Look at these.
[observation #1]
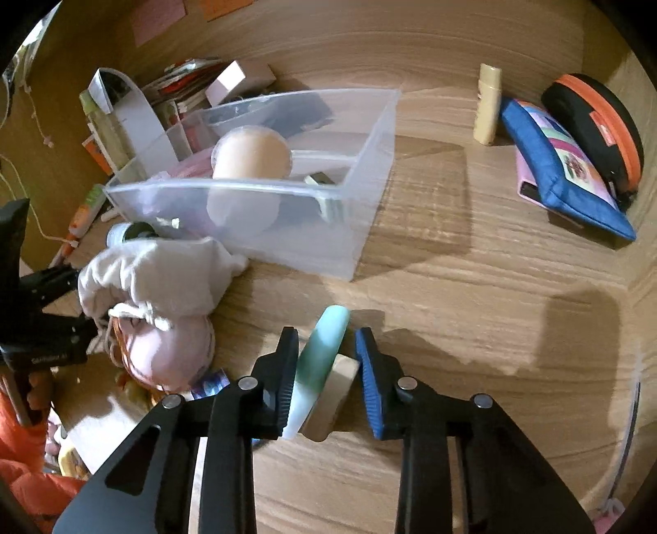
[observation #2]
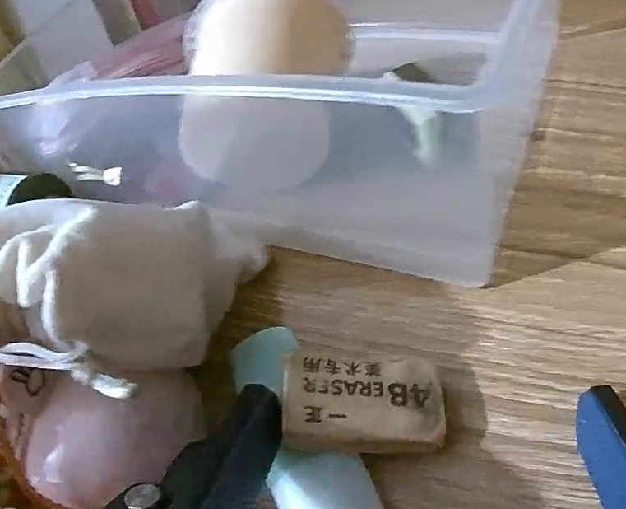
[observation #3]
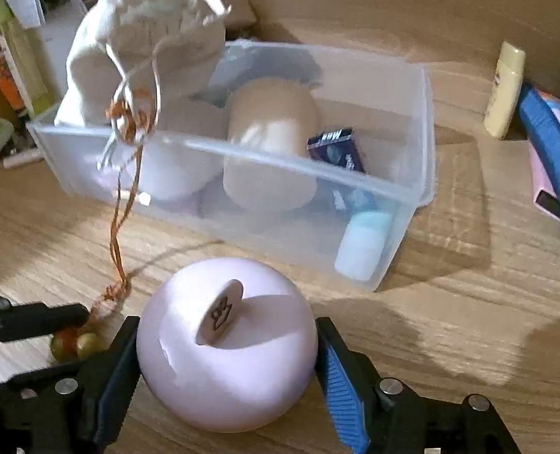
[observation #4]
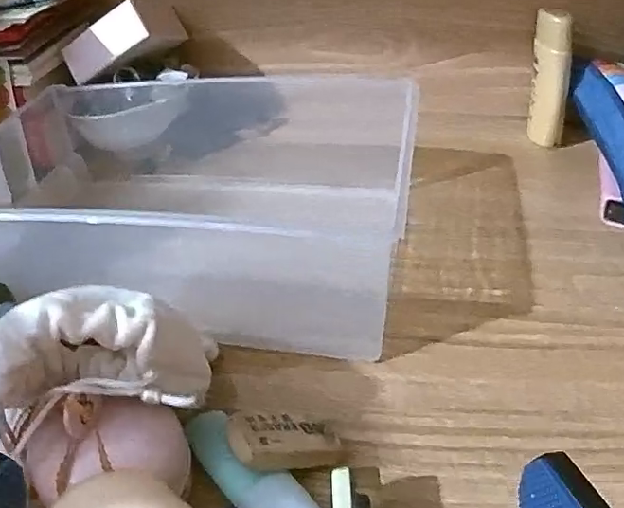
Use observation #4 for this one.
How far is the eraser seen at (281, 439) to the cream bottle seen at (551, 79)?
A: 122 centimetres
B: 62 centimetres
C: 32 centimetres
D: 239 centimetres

C: 32 centimetres

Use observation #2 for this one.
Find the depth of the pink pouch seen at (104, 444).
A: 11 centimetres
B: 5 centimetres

A: 11 centimetres

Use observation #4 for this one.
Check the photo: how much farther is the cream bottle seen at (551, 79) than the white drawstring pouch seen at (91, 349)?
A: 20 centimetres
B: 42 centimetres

A: 20 centimetres

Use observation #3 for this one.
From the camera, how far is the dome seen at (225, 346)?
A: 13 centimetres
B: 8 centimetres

B: 8 centimetres

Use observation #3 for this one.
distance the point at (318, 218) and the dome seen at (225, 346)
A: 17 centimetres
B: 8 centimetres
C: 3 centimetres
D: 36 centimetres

B: 8 centimetres

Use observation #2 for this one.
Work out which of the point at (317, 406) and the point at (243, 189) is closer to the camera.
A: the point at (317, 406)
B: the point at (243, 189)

A: the point at (317, 406)

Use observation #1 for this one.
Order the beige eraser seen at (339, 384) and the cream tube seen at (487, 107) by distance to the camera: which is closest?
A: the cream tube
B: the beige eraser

B: the beige eraser

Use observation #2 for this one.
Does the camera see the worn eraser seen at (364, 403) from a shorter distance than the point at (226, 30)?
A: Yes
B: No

A: Yes

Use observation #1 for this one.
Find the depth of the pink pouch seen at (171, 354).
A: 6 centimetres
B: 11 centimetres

B: 11 centimetres

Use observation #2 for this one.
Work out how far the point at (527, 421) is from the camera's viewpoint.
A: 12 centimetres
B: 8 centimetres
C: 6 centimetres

A: 12 centimetres

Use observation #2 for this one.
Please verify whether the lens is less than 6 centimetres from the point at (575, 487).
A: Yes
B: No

B: No

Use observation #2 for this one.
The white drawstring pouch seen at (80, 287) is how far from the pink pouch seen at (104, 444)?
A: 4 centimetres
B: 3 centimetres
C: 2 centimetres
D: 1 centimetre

A: 4 centimetres

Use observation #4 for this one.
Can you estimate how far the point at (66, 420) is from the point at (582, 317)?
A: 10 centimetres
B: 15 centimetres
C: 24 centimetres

C: 24 centimetres

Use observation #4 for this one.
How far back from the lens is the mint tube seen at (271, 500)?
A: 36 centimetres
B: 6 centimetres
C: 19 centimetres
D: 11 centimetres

C: 19 centimetres

